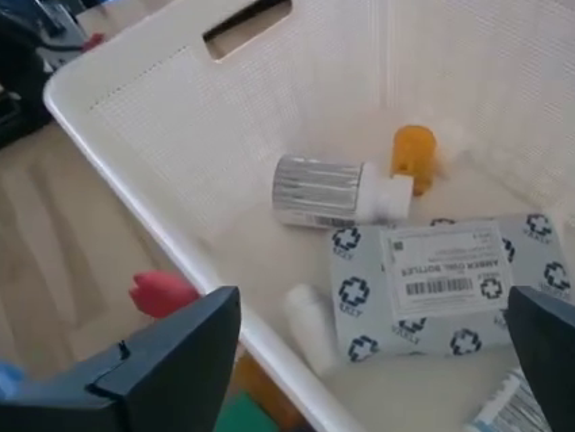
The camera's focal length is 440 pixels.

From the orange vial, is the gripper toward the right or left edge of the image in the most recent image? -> left
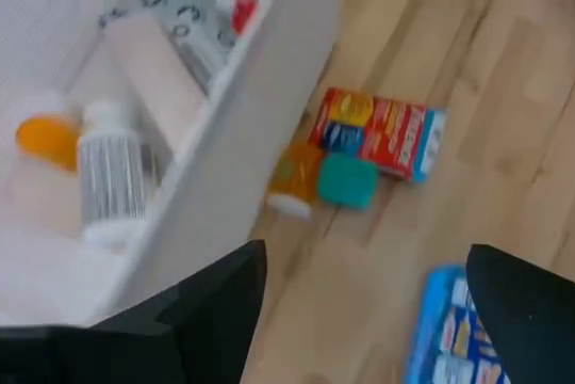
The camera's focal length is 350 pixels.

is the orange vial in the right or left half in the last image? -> left
